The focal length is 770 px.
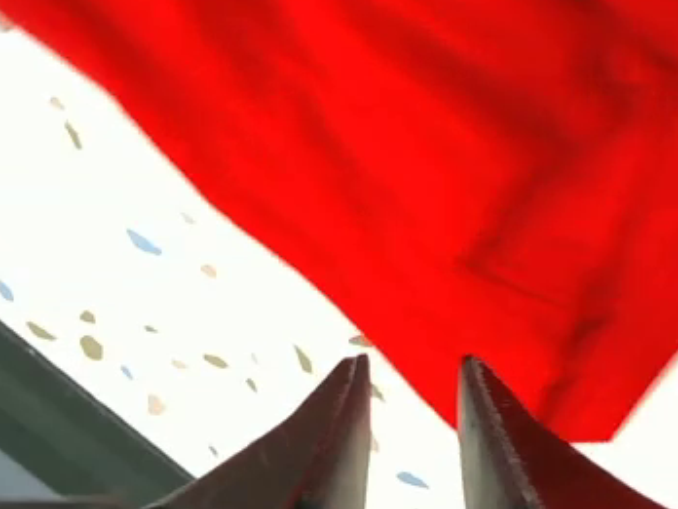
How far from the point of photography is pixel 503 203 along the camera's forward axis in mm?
222

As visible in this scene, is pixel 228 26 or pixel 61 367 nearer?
pixel 228 26

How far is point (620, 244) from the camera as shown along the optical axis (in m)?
0.213

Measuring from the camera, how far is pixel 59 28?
261 millimetres

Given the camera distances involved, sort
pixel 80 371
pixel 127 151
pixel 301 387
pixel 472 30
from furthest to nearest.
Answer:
1. pixel 80 371
2. pixel 301 387
3. pixel 127 151
4. pixel 472 30

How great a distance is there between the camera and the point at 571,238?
0.718 feet

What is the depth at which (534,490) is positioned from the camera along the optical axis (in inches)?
3.12

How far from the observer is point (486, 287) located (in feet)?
0.799

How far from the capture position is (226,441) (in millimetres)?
372

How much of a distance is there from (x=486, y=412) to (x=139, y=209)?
0.220m

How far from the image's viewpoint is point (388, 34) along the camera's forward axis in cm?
20.8

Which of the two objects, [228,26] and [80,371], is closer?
[228,26]

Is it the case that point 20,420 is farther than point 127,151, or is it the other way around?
point 20,420

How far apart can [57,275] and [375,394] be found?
15.4 cm

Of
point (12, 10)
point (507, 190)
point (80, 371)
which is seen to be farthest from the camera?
point (80, 371)

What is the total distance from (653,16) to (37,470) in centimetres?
42.8

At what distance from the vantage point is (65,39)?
0.263 meters

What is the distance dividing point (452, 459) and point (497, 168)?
0.459ft

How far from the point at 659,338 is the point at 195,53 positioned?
0.546ft

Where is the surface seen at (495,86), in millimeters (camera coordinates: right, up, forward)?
(42, 45, 202)

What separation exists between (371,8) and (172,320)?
0.177 metres

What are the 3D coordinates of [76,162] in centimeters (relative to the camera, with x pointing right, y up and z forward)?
(-9.9, 3.5, 30.3)

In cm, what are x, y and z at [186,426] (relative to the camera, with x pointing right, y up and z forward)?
(-7.4, -8.4, 38.0)
